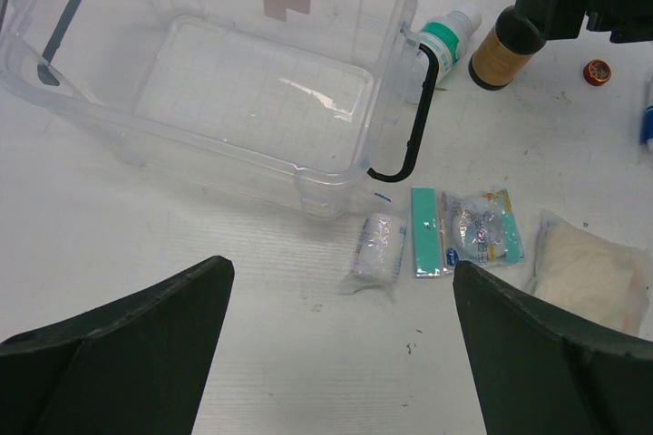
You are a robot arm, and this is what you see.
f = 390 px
Which way, and how far, should the hand shift sideways to be centered on the brown bottle? [metres] Positive means right. -> 0.131
what's the forward distance to the brown bottle from the fingertips along the tool axis
[metres] -> 0.233
